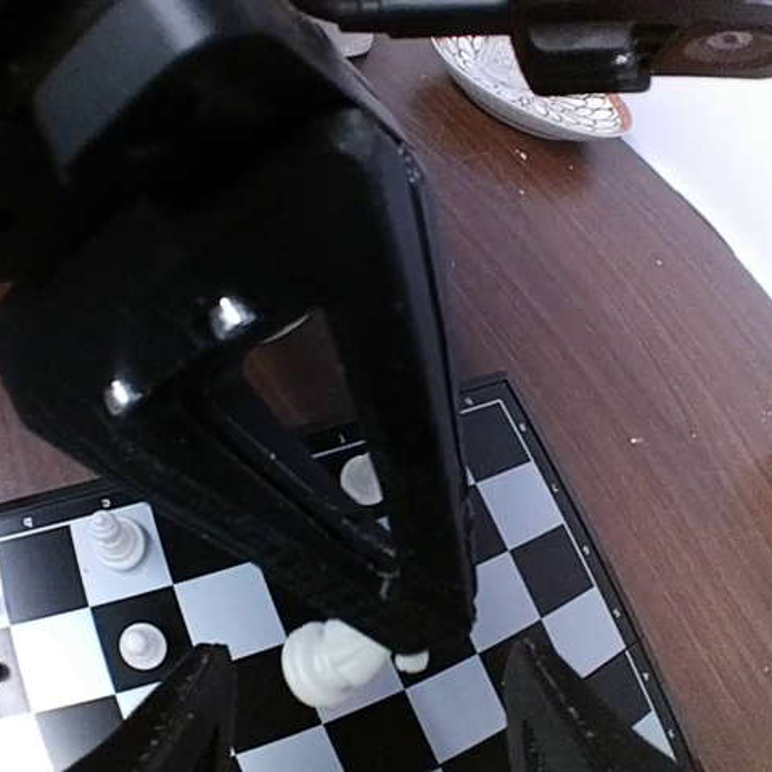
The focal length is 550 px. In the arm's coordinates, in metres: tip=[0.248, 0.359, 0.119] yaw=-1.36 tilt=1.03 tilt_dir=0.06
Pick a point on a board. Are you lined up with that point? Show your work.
Board: pixel (52, 623)
Where the gripper would land if lowered straight down: (367, 675)
Error right in the picture ≈ -0.090 m
Error up in the picture ≈ 0.013 m
Picture right, in the arm's axes = (cos(yaw), sin(yaw)) = (cos(-1.36), sin(-1.36)) = (0.209, -0.978)
Picture up, in the arm's axes = (-sin(yaw), cos(yaw)) = (0.978, 0.209)
Move = error right × picture right + error up × picture up = -0.090 × (0.209, -0.978) + 0.013 × (0.978, 0.209) = (-0.006, 0.091) m
Target = tip + move = (0.248, 0.359) + (-0.006, 0.091) = (0.242, 0.450) m
Length of the move = √((-0.006)² + 0.091²) = 0.091 m
Lined up (within 0.02 m)? 0.091 ≥ 0.02, so no
